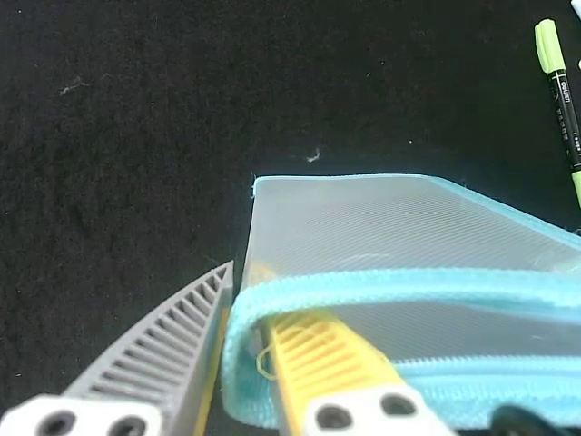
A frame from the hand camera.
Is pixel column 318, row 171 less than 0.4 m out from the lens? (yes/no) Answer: yes
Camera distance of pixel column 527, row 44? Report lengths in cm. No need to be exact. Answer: 29 cm
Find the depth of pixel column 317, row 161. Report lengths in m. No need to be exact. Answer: 0.29 m
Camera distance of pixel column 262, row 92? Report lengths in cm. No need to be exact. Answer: 30 cm
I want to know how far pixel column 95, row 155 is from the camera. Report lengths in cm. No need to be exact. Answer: 30 cm
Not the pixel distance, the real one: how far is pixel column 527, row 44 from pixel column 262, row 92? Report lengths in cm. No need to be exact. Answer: 19 cm
